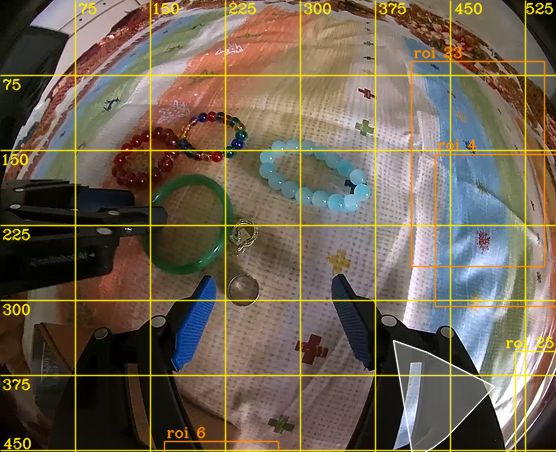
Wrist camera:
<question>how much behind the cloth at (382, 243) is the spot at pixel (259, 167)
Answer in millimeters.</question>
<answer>The range offset of the spot at pixel (259, 167) beyond the cloth at (382, 243) is 22 millimeters.</answer>
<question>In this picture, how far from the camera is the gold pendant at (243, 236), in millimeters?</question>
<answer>The photo places the gold pendant at (243, 236) at a depth of 137 millimeters.</answer>
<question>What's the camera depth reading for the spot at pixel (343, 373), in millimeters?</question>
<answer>The camera depth at the spot at pixel (343, 373) is 106 millimeters.</answer>
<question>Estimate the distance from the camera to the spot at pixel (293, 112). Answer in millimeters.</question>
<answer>The z-distance from the camera to the spot at pixel (293, 112) is 169 millimeters.</answer>
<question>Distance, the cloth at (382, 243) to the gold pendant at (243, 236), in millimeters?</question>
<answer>The vector from the cloth at (382, 243) to the gold pendant at (243, 236) has a length of 94 millimeters.</answer>
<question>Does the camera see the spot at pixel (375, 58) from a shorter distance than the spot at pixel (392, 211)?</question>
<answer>No.</answer>
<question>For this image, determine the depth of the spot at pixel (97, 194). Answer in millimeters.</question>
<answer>From where the picture was taken, the spot at pixel (97, 194) is about 117 millimeters away.</answer>
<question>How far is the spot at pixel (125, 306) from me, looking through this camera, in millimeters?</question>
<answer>The spot at pixel (125, 306) has a depth from the camera of 123 millimeters.</answer>
